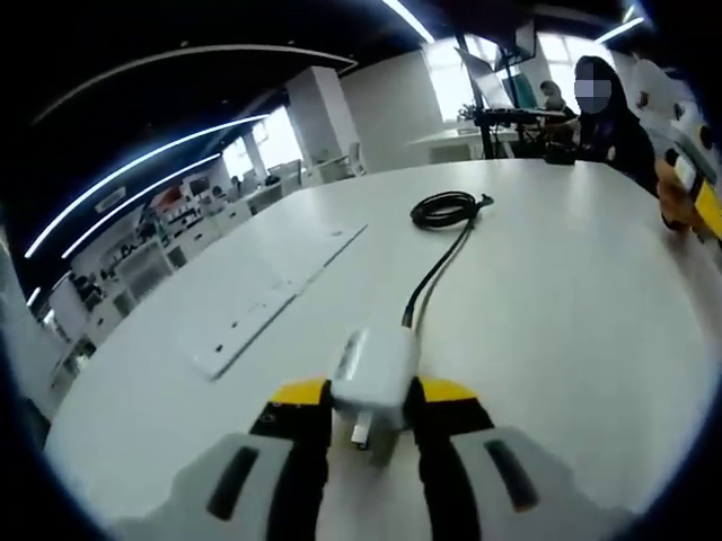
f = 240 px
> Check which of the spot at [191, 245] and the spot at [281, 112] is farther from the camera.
the spot at [281, 112]
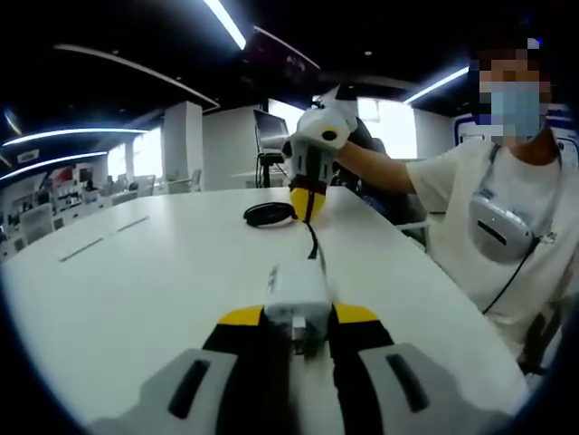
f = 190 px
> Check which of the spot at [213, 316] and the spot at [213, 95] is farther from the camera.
the spot at [213, 95]
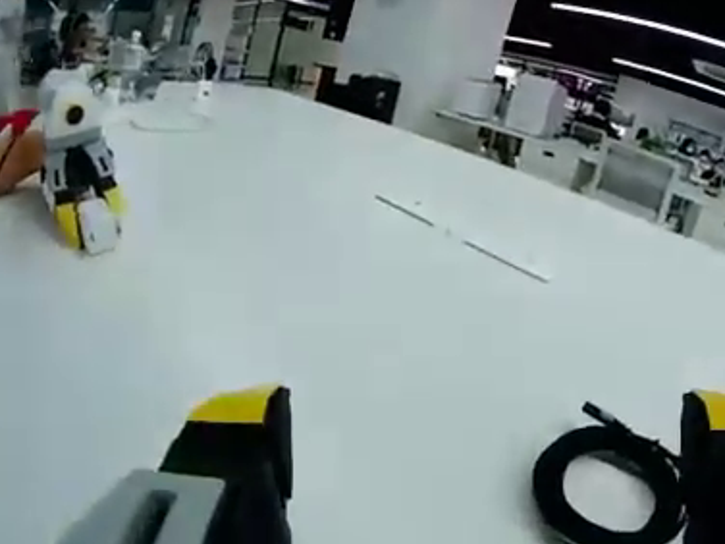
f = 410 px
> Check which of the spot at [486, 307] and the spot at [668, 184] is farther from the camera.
the spot at [668, 184]
